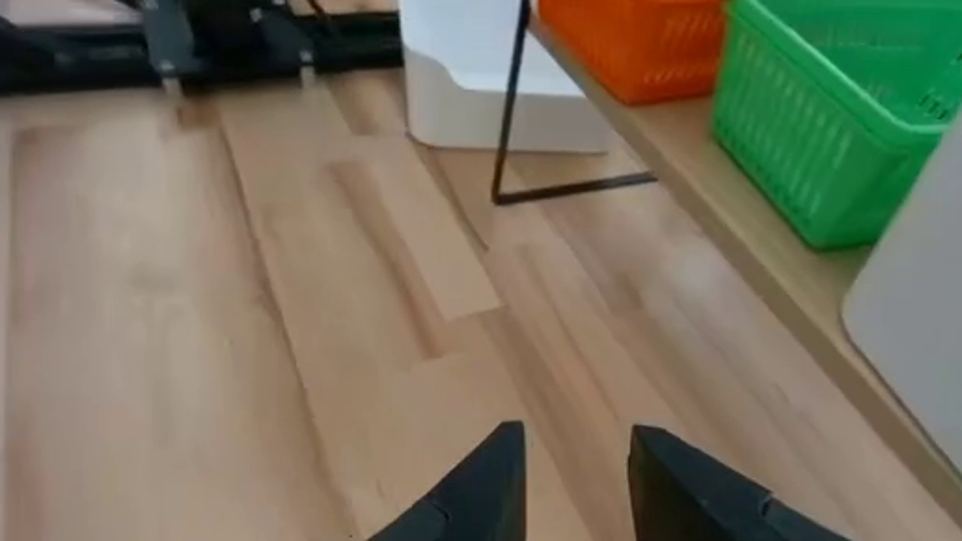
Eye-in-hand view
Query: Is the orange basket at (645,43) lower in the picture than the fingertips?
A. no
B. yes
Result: A.
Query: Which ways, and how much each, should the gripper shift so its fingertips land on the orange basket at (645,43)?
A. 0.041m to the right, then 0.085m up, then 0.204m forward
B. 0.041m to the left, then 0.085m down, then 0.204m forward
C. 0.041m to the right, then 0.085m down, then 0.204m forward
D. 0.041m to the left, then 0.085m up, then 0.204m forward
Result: A.
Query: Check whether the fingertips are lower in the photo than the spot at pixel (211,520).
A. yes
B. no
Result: B.
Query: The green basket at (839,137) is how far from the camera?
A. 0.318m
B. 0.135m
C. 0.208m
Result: C.
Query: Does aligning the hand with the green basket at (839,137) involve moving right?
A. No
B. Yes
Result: B.
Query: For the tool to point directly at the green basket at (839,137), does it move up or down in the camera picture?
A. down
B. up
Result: B.
